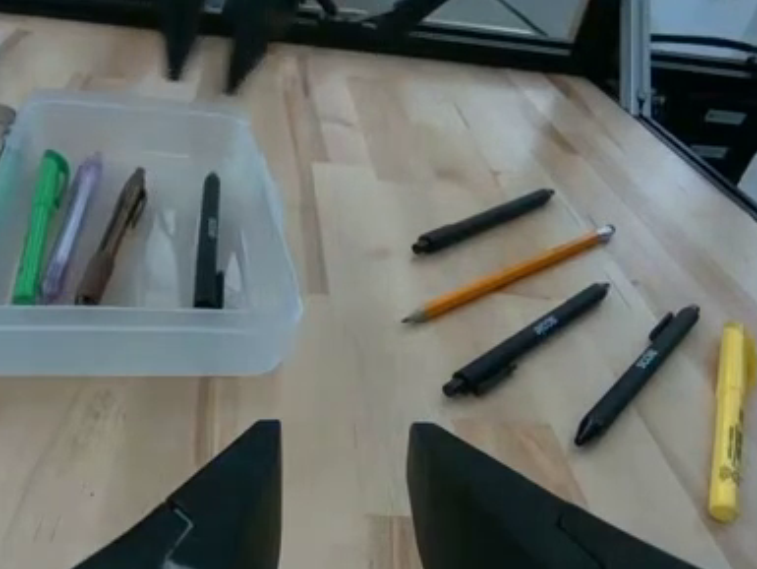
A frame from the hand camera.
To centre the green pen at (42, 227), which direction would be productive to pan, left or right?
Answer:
Left.
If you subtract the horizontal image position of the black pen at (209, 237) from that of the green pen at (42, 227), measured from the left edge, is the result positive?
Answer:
No.
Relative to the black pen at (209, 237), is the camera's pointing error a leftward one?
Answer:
No.
